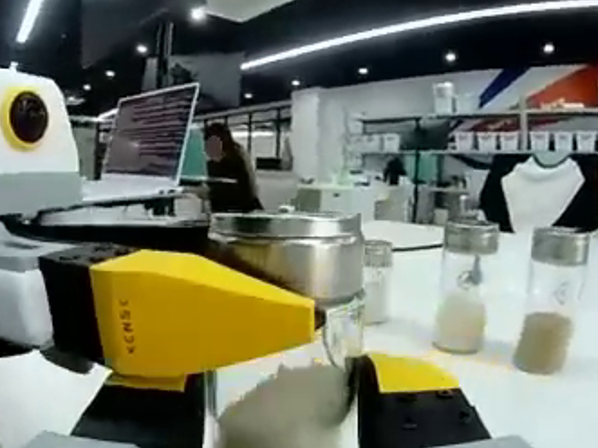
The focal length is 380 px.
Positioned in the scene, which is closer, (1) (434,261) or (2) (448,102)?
(1) (434,261)

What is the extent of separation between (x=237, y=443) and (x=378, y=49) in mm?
5992

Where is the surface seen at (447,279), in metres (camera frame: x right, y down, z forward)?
(0.137, 0.053, 0.333)

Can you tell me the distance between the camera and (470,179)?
4.77m

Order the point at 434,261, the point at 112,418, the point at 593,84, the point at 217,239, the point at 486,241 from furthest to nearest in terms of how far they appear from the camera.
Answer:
the point at 593,84 → the point at 434,261 → the point at 486,241 → the point at 217,239 → the point at 112,418

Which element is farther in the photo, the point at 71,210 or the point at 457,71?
the point at 457,71

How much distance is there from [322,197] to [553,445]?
354.0 cm

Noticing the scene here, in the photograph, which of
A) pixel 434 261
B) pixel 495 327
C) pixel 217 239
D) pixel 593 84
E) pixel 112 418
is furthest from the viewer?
pixel 593 84

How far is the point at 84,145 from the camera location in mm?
5233

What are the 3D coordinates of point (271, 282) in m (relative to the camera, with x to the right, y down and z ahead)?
(-0.006, 0.014, 0.089)

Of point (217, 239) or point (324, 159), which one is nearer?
point (217, 239)

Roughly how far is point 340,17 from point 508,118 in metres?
2.63

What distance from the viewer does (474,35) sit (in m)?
4.40

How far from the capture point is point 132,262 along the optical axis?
76mm

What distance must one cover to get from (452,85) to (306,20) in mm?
2333

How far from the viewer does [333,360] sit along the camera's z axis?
0.09m

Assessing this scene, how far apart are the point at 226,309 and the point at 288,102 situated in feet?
20.34

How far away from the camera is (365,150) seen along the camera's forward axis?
5462 millimetres

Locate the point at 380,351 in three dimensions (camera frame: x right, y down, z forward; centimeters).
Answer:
(7.8, 12.3, 34.6)

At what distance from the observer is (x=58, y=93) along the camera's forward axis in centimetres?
14.2

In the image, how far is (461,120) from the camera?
4.96m

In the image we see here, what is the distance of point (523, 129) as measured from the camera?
4269 mm

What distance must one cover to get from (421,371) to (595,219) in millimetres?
1133
